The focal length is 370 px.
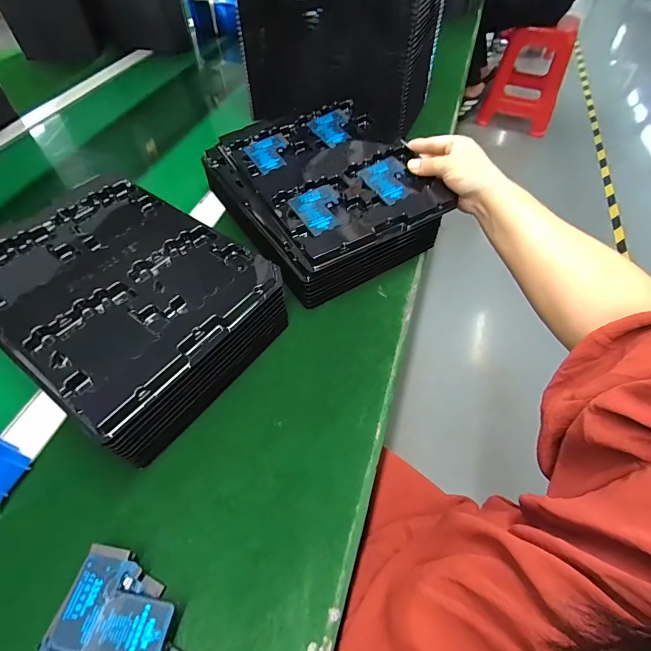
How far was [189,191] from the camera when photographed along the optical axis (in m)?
0.604

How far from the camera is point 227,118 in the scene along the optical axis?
2.416ft

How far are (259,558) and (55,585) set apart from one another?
0.153 meters

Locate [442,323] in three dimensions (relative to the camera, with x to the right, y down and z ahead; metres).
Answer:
(0.449, -0.007, 1.394)

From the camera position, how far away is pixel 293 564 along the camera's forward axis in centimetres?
28.1

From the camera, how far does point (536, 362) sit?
1079 millimetres

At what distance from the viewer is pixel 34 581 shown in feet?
0.911

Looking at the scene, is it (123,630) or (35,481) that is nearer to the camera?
(123,630)

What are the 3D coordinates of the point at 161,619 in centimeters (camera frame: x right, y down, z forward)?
(-11.0, 19.7, 24.5)

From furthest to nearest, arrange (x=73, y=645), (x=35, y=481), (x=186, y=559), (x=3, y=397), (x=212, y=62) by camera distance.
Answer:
(x=212, y=62) → (x=3, y=397) → (x=35, y=481) → (x=186, y=559) → (x=73, y=645)

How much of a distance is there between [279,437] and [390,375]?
12.8 centimetres

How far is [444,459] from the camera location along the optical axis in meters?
1.065

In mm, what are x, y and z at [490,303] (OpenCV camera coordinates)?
(517, -68, 1139)

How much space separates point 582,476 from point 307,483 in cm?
22.0

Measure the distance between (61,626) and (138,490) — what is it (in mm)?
95

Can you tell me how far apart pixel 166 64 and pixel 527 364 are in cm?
131.8

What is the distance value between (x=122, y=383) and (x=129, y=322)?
0.080 m

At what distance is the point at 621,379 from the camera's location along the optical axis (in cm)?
27.6

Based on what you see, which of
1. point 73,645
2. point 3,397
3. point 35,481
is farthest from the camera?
point 3,397

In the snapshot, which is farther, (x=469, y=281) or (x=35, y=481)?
(x=469, y=281)

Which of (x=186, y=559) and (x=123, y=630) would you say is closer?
(x=123, y=630)

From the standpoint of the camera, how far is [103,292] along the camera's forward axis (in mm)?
348

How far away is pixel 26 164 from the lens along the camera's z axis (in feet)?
2.253
